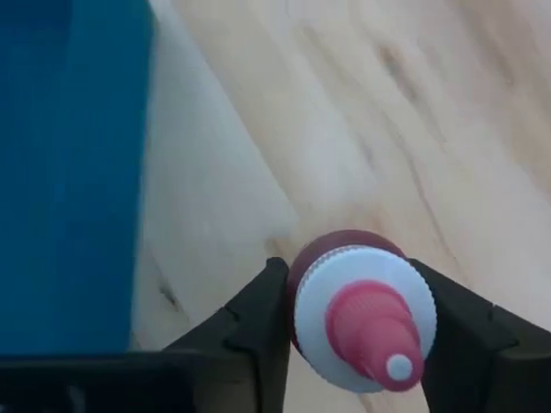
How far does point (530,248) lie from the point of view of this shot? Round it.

Around 17 cm.

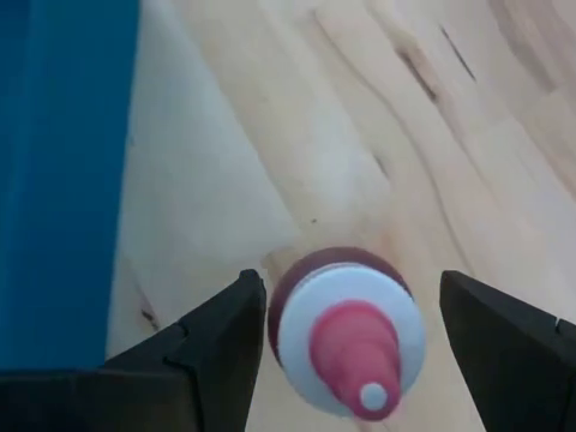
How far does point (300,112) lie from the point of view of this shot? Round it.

Around 17 cm.

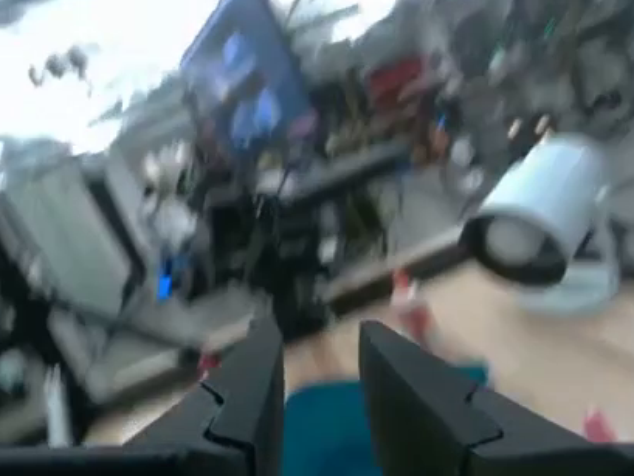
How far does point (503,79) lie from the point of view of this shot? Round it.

Around 435 cm.

